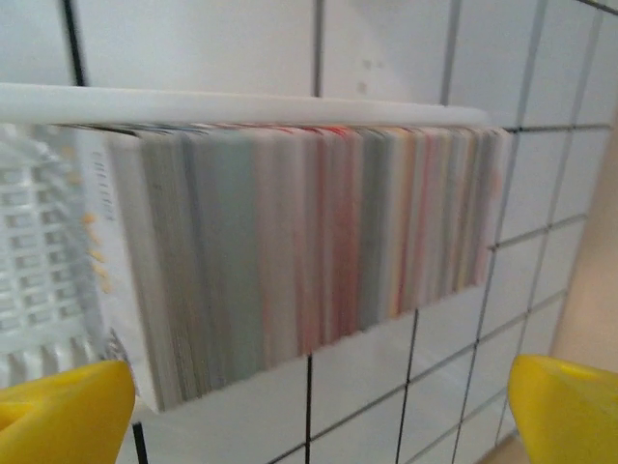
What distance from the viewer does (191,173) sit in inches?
3.95

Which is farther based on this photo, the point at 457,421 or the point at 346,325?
the point at 457,421

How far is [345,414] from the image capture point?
0.889ft

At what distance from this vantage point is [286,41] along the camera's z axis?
0.544 feet

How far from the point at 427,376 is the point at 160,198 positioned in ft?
0.98

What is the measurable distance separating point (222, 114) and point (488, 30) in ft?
0.70

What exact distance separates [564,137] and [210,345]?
0.38 meters

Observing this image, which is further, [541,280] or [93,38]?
[541,280]

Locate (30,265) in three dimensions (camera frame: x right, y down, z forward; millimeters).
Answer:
(-96, 10, 131)

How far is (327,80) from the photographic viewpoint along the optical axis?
0.605 ft

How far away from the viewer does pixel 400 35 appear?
20.3cm

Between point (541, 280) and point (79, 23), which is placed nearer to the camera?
point (79, 23)

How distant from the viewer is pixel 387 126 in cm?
15.7

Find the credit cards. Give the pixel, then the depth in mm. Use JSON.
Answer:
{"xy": [309, 251], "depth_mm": 132}

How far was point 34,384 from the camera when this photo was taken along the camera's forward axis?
78 mm

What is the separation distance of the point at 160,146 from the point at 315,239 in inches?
2.33

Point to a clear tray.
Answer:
(242, 101)

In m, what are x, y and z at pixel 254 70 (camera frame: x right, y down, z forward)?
(-0.023, -0.070, 0.161)

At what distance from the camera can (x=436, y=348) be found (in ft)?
1.06
